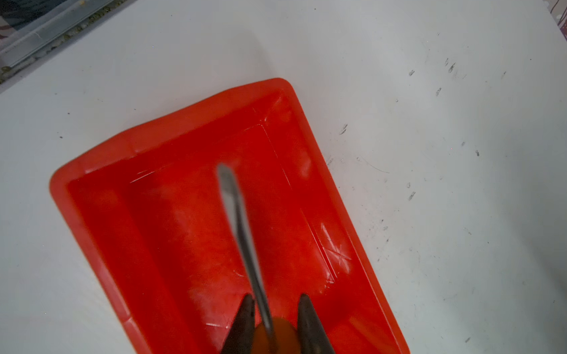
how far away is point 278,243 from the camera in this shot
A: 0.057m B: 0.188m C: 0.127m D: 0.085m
B
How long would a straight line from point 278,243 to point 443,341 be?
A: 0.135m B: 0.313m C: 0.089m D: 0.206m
D
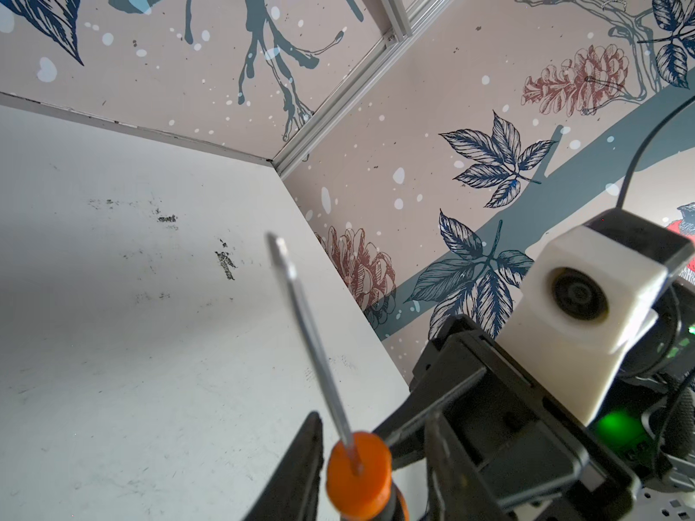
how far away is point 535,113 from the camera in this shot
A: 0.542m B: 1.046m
A
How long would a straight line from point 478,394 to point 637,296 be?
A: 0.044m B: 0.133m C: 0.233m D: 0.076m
D
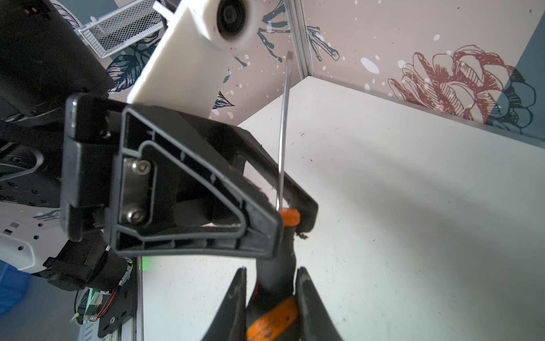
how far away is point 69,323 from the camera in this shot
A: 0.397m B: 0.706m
A
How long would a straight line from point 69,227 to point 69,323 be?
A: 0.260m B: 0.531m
B
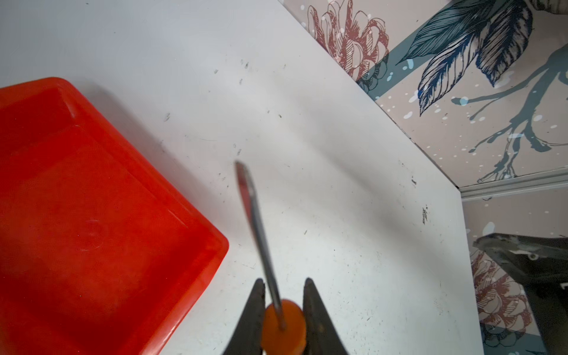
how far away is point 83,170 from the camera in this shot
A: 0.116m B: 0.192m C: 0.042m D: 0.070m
B
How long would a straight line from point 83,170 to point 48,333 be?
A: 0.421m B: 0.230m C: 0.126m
C
